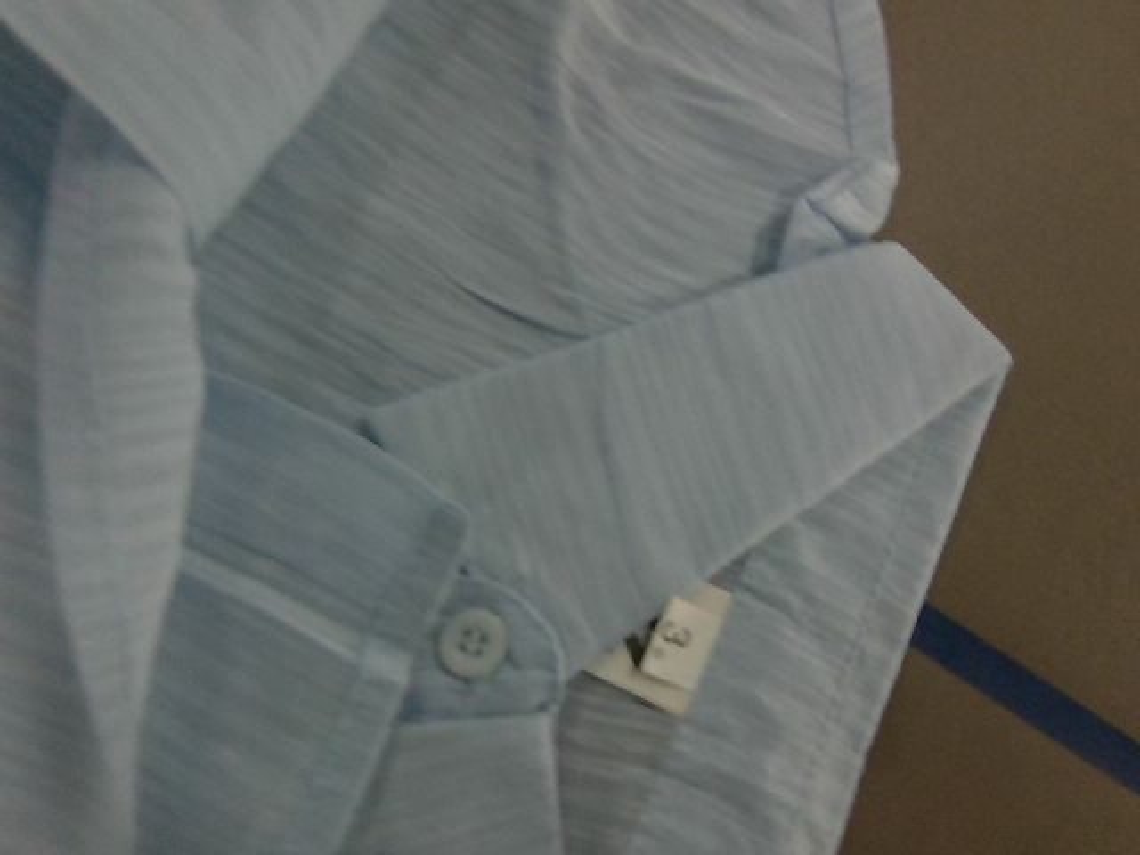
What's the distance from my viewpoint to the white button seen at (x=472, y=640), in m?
Approx. 0.147 m
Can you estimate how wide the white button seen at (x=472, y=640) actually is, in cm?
Approx. 1.2 cm
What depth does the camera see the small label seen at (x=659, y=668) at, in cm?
Approx. 15.5 cm
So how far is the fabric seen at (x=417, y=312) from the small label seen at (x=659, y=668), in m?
Approx. 0.081 m
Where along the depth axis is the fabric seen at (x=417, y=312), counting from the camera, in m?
Approx. 0.154 m
